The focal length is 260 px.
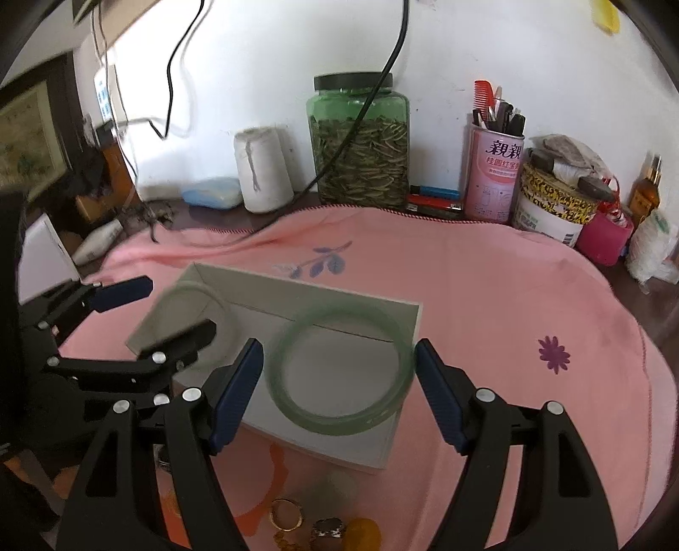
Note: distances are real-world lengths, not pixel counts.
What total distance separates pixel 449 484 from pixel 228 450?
13.5 centimetres

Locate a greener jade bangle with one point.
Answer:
(340, 424)

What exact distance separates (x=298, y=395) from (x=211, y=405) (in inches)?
3.85

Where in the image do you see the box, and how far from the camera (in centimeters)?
(354, 446), 12.9 centimeters

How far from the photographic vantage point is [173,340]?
0.115 m

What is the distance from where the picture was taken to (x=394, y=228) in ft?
0.861

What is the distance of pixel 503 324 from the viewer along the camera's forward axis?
175 mm

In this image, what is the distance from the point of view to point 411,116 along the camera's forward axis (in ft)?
0.887

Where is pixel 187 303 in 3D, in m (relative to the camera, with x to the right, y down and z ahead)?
(-0.129, 0.022, 0.198)

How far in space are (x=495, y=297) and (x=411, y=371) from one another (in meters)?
0.140

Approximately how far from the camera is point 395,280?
22.4 centimetres

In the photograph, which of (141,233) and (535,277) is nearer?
(535,277)

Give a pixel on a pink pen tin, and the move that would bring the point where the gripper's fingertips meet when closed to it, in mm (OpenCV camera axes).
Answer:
(492, 178), offset (167, -144, 102)

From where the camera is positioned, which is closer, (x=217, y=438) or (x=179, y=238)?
(x=217, y=438)

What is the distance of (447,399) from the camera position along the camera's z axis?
0.242ft

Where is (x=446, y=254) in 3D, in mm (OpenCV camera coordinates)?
(106, -23, 239)

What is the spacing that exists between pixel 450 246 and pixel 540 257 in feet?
0.345

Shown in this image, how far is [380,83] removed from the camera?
0.189 m

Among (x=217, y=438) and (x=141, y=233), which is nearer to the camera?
(x=217, y=438)

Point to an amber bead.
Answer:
(363, 535)

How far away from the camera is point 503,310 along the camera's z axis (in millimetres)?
184
